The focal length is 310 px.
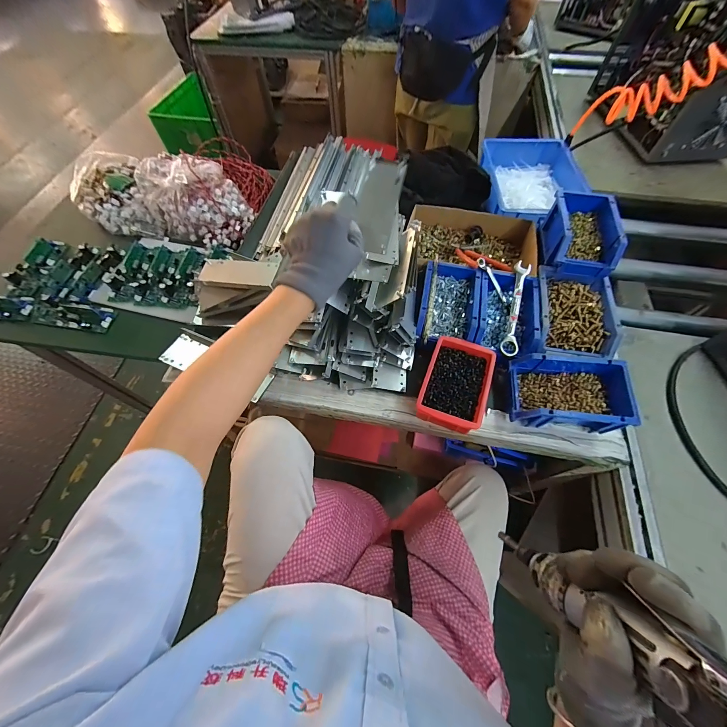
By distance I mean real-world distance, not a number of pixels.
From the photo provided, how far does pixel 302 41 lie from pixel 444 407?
6.000 feet

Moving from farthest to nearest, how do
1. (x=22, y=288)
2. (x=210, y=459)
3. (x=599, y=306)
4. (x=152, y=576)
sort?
(x=22, y=288) > (x=599, y=306) > (x=210, y=459) > (x=152, y=576)

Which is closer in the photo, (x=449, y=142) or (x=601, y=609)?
(x=601, y=609)

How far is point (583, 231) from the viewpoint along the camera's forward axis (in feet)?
1.933

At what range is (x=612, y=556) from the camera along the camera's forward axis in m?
0.230

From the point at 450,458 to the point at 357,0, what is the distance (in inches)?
85.50

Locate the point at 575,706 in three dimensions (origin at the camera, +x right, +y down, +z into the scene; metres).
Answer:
(0.166, 0.269, 0.241)

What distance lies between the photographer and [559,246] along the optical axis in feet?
1.788

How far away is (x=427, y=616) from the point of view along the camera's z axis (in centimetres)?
45.1

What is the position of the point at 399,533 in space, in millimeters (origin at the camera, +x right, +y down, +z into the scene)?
(70, 336, 608)

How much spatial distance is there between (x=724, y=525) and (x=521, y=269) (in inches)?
19.43

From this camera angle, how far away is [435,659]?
0.299 m

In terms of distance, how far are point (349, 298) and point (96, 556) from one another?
1.381 ft

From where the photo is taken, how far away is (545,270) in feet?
1.868

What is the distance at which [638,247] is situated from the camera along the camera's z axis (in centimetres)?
166.2

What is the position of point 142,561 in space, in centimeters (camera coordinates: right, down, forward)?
(-14.0, 12.5, 19.4)

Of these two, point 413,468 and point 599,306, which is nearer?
point 599,306

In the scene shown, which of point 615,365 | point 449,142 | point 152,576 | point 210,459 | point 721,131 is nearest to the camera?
point 152,576

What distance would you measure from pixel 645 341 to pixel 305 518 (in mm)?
716

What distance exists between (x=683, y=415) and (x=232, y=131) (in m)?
2.219

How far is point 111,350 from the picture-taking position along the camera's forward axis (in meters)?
0.673

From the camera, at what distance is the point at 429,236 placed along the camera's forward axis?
69.6cm

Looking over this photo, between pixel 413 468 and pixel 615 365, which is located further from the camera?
pixel 413 468
